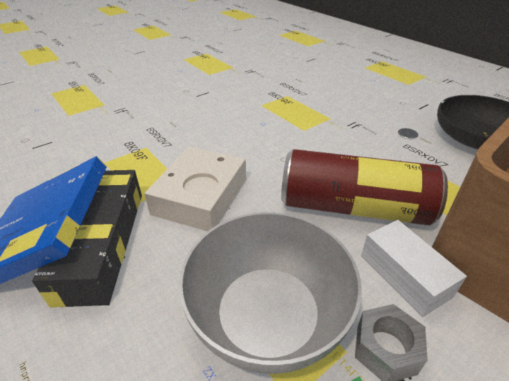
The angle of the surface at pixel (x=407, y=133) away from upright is 89°.
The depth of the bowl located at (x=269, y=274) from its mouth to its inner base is 4.1cm.
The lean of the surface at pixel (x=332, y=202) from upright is 0°.
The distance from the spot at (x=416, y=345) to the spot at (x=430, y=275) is 5.3cm.
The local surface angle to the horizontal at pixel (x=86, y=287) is 90°.
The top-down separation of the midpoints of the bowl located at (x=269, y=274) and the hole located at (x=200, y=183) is 12.6cm.
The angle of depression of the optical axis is 40°.
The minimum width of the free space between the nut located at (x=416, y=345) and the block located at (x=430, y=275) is 2.0cm.
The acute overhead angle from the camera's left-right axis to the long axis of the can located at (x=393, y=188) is 12°.
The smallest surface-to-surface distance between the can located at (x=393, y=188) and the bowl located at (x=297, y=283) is 4.0cm.
